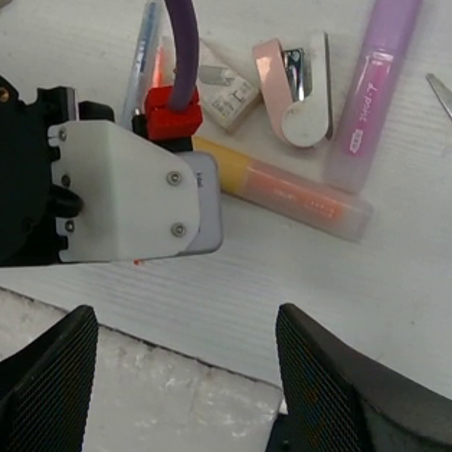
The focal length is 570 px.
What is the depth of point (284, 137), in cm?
31.5
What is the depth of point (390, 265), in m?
0.321
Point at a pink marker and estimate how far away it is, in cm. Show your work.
Position in the image: (396, 12)
Edge pixels: (355, 77), (393, 89)
Size in the image = √((393 - 355)² + (89 - 77)²) = 40 px
Real size ≈ 2.2 cm
Depth = focal length × real size / size in the image = 570 × 2.2 / 40 = 31.4 cm
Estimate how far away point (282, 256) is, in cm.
33.9
